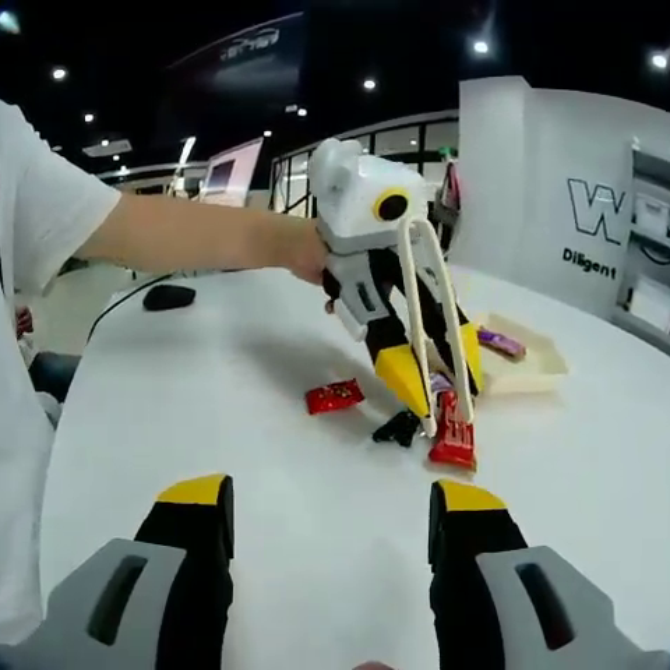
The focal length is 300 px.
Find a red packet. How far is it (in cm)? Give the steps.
Pixel: (338, 397)
Opposite edges: (306, 403), (360, 391)
Apparent span = √((360 − 306)² + (403 − 391)²) = 55 px
Actual span ≈ 4.5 cm
Depth = focal length × actual span / apparent span = 300 × 4.5 / 55 = 24.5 cm
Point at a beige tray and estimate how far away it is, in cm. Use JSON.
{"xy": [526, 376], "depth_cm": 23.4}
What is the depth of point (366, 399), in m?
0.251
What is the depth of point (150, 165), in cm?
378.7
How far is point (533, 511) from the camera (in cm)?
13.6
